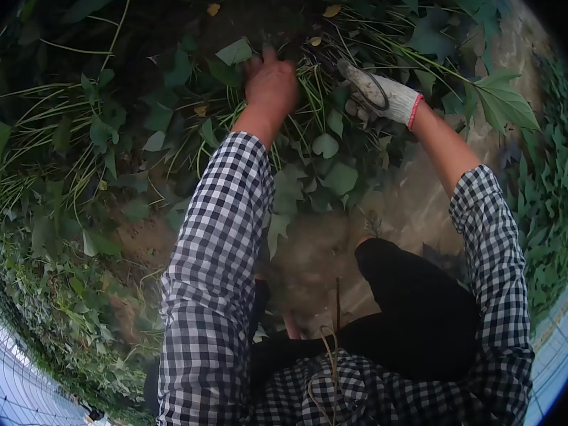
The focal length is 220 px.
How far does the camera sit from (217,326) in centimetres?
16.7

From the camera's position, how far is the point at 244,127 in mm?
259

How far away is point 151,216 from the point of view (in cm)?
44.9

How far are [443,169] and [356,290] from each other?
1.777ft

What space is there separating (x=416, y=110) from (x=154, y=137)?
0.41 m

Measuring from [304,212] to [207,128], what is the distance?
35.3 cm

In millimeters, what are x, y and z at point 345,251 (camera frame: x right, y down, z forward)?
(177, 110, 603)

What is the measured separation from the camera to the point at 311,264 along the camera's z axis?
2.018 feet

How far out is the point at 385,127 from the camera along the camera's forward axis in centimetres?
35.7

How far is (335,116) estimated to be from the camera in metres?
0.35

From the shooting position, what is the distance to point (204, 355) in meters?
0.14

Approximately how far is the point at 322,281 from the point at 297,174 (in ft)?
1.26

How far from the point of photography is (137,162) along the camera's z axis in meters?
0.40

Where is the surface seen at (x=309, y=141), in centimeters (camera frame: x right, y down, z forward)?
(4.9, -13.5, 39.8)

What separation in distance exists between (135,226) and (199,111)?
1.103 feet

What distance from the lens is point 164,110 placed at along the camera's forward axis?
0.28 meters

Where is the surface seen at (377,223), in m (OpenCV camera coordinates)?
(0.232, 0.024, 0.504)

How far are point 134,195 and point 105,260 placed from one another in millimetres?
273
